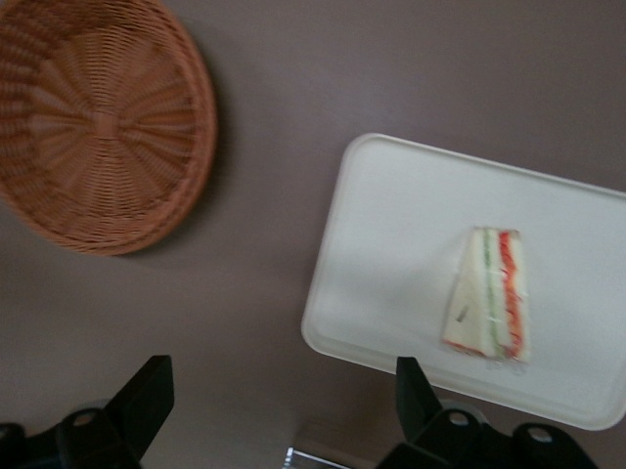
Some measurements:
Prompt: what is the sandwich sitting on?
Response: the sandwich is on the white tray.

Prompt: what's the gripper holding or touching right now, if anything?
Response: nothing, it's empty

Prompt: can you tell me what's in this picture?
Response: a round woven basket and a white tray with a wrapped sandwich wedge sit on a grey-brown surface, with black gripper parts along the bottom edge.

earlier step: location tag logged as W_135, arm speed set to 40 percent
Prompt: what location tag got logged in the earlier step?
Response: the location tag logged was W_135.

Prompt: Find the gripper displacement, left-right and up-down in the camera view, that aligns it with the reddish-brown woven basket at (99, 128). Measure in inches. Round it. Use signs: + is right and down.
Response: [-10, -5]

